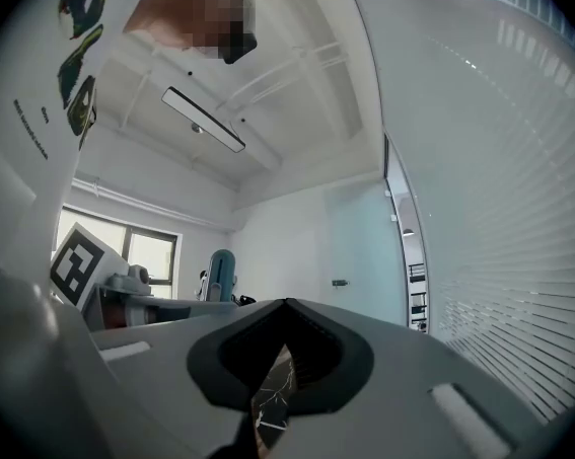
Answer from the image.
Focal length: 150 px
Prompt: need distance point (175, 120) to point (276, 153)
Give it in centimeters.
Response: approx 193.0 cm

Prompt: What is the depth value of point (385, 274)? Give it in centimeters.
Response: 166.4 cm from the camera.

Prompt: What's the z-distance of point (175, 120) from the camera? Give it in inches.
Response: It's roughly 71.7 in from the lens.

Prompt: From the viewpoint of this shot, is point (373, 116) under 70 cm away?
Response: no

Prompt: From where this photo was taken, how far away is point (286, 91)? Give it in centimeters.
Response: It's about 172.7 cm away.

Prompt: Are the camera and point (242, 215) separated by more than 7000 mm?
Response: no

